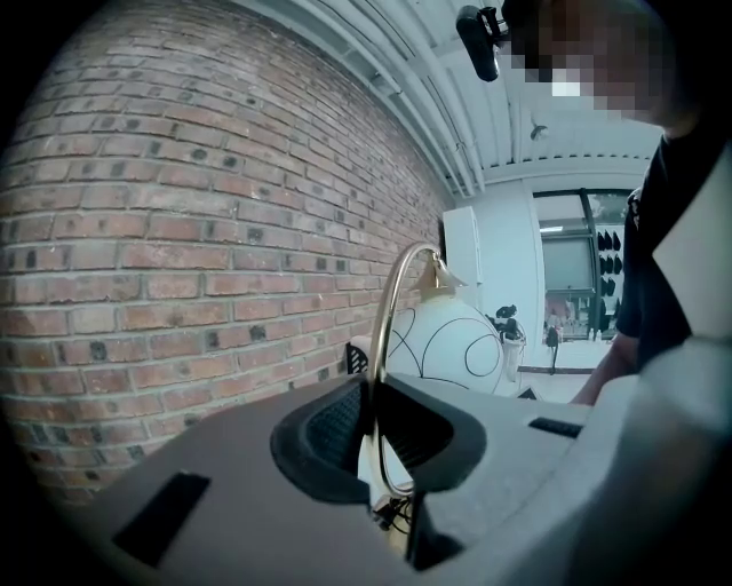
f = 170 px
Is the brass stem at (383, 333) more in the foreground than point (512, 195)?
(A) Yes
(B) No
(A)

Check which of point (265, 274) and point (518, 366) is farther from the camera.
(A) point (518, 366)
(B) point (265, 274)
(A)

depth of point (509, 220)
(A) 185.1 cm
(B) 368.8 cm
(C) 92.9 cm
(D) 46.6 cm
(A)

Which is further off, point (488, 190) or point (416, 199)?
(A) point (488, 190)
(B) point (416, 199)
(A)

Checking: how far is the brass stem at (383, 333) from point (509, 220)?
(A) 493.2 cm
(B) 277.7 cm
(B)

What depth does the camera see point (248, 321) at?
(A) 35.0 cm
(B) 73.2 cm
(A)

